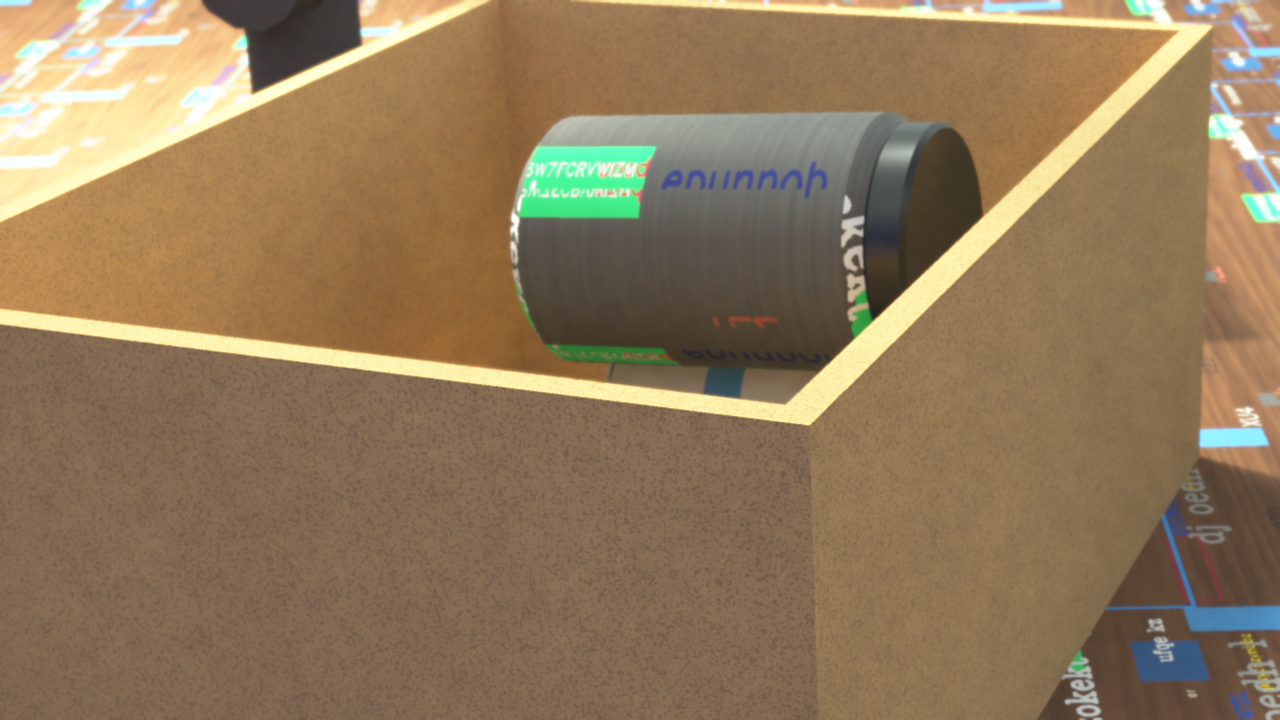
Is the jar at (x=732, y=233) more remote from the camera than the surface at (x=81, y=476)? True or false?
True
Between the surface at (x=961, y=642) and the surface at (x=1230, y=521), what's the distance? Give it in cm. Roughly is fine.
About 25 centimeters
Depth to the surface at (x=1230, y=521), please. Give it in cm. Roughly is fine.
About 88 centimeters
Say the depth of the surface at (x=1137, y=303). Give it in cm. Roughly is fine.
About 82 centimeters
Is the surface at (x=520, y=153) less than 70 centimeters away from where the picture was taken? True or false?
False
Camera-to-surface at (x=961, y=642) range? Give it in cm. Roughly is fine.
About 67 centimeters
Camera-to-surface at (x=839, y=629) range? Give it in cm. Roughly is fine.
About 58 centimeters
